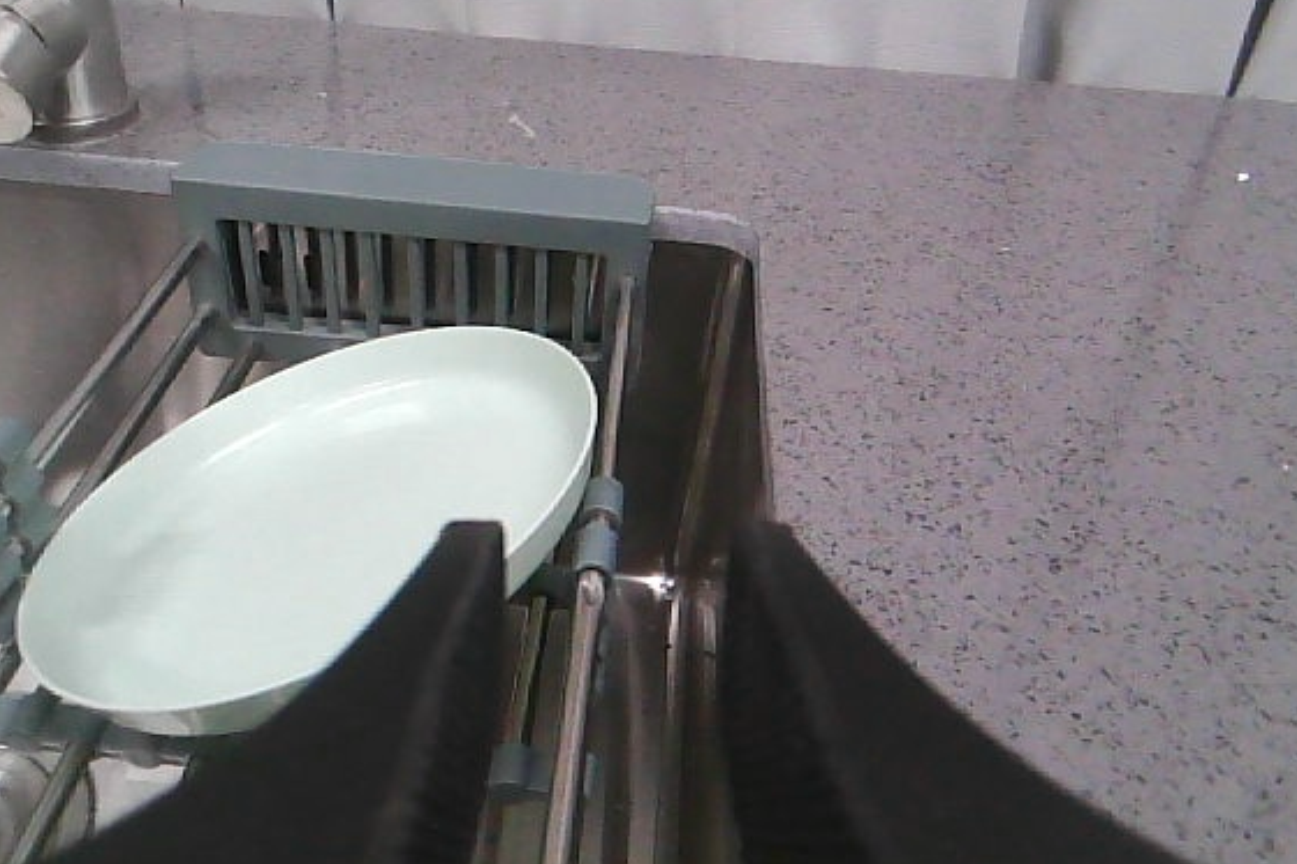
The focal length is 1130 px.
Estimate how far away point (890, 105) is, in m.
0.579
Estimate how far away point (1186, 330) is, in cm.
41.3
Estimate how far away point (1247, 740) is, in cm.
25.8
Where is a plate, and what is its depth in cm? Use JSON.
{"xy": [325, 506], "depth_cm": 38.8}
